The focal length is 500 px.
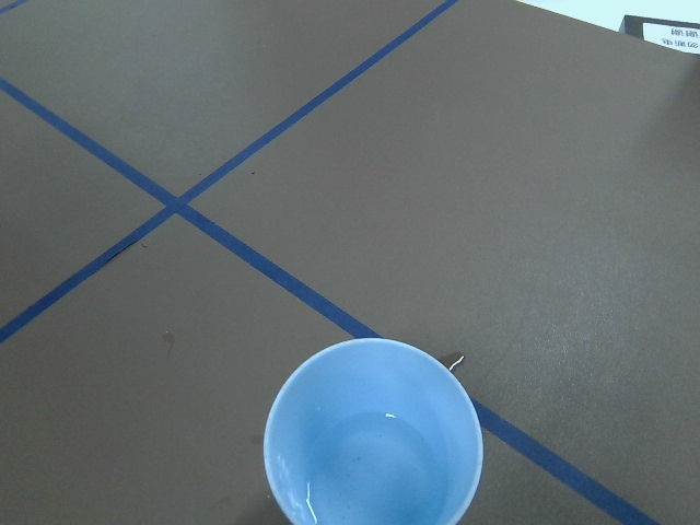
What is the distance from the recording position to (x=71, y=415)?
0.273m

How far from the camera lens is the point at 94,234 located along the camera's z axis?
35.1cm

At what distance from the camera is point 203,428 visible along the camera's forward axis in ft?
0.872

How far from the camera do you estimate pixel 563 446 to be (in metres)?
0.252

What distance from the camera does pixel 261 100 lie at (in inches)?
17.15

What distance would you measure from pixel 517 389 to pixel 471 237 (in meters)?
0.106

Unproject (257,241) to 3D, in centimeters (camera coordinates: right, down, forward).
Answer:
(-6.3, -1.3, 34.1)

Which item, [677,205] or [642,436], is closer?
[642,436]

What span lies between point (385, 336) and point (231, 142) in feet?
0.691

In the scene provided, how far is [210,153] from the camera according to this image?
39.7 cm

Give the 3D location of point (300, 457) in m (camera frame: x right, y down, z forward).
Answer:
(-0.022, 0.086, 0.221)

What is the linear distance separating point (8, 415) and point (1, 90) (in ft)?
1.098

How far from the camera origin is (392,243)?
13.17 inches

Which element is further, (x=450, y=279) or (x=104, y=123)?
(x=104, y=123)

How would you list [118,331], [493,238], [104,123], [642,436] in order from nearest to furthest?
[642,436] < [118,331] < [493,238] < [104,123]

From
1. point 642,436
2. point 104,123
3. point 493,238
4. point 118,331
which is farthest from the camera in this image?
point 104,123

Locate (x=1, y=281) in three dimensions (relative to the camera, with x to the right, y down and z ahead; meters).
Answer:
(-0.229, 0.014, 0.330)

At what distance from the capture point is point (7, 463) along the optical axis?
259 mm

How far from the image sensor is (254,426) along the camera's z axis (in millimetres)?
265

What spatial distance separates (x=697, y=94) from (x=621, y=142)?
97mm

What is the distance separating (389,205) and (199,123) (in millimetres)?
183

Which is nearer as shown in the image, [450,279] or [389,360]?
[389,360]

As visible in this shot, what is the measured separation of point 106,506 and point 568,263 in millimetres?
292
